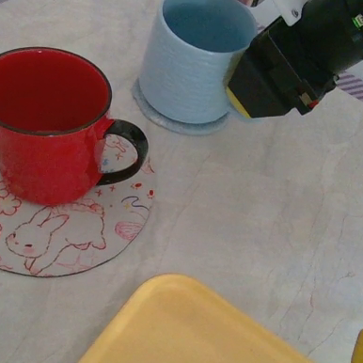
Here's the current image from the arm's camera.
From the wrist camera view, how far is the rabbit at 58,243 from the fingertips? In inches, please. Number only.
8.0
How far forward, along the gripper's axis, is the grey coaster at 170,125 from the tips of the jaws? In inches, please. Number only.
12.0
